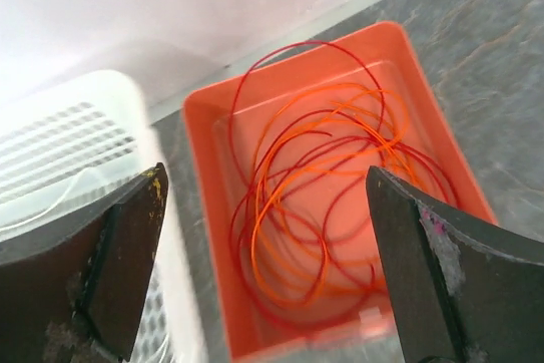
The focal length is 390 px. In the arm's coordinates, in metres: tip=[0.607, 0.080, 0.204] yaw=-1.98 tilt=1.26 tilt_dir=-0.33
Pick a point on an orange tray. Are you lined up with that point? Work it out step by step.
Orange tray: pixel (381, 44)
Going straight down, the gripper lands at: (326, 230)
Error right in the image: about 0.057 m
Error up in the image: about 0.142 m
Image right, in the arm's axes = (cos(yaw), sin(yaw)) = (cos(-1.98), sin(-1.98)) = (-0.398, -0.917)
Image up, in the arm's axes = (-sin(yaw), cos(yaw)) = (0.917, -0.398)
Move = error right * image right + error up * image up = 0.057 * (-0.398, -0.917) + 0.142 * (0.917, -0.398) = (0.108, -0.109) m
New position = tip + move = (0.607, 0.080) + (0.108, -0.109) = (0.715, -0.029) m
Length of the move = sqrt(0.108^2 + (-0.109)^2) = 0.153 m
Lined up (within 0.02 m)? 0.153 >= 0.02, so no
